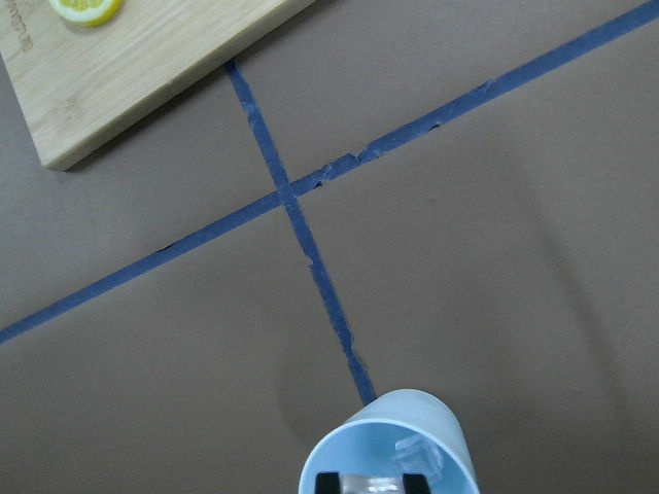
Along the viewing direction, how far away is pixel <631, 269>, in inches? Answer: 9.5 in.
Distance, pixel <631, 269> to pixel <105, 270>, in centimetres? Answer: 33.0 cm.
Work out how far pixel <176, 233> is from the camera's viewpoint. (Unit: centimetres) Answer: 32.4 cm.
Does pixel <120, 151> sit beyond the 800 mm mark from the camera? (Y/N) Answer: N.
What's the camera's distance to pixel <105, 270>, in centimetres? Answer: 34.2 cm.
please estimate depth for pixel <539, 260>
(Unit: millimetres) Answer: 255 mm.
